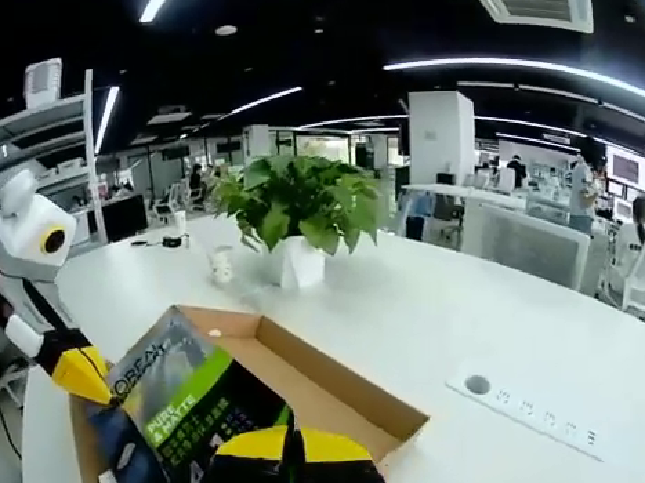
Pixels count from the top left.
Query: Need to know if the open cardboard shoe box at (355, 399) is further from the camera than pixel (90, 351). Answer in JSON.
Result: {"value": true}
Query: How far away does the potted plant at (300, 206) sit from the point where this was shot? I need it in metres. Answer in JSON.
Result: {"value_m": 0.583}
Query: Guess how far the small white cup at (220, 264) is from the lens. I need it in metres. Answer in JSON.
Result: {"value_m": 0.691}
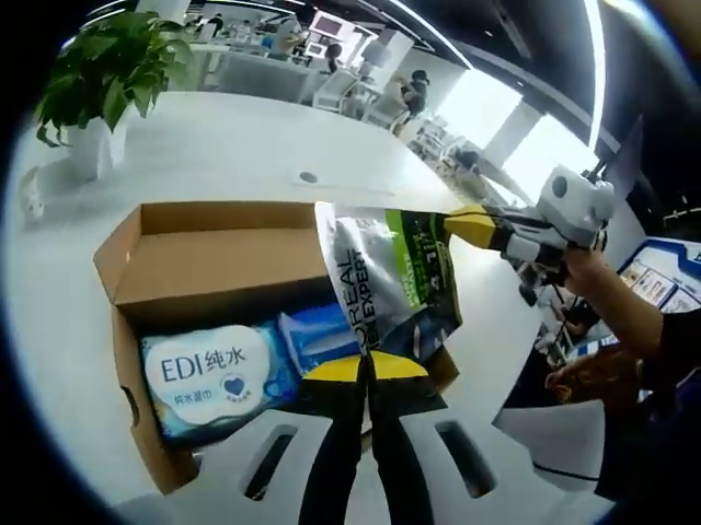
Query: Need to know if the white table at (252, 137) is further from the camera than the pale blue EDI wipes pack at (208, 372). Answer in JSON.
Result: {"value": true}
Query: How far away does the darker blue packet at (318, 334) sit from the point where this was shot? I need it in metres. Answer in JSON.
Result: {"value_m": 0.204}
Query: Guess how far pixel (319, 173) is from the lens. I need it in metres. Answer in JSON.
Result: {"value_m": 0.508}
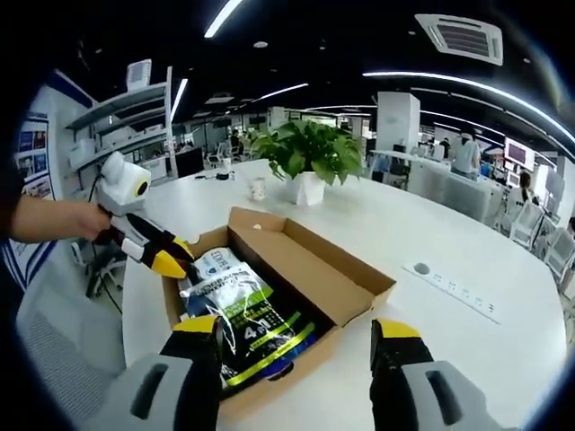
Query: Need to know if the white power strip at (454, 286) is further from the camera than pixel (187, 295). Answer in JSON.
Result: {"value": true}
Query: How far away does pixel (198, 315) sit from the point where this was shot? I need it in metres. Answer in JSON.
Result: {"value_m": 0.201}
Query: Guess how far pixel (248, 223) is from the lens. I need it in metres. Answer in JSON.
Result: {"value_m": 0.401}
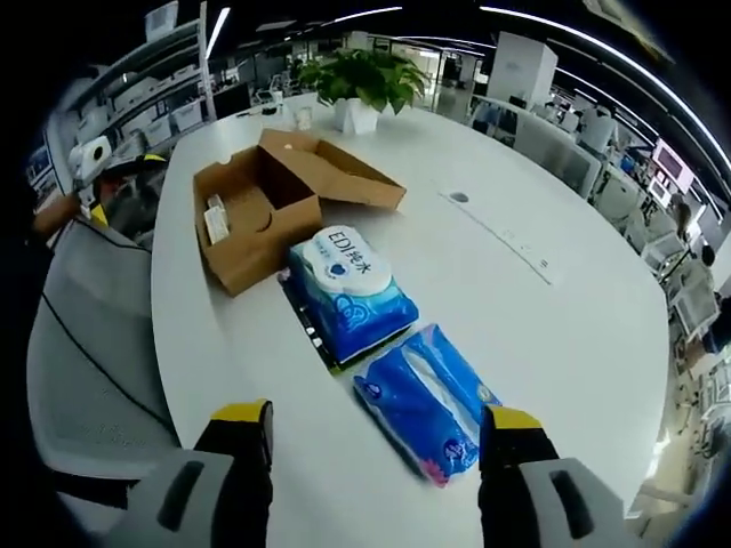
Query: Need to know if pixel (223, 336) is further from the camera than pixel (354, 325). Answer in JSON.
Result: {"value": true}
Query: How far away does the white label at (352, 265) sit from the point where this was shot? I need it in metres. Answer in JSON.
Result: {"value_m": 0.234}
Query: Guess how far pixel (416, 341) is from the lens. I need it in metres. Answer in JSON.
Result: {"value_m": 0.206}
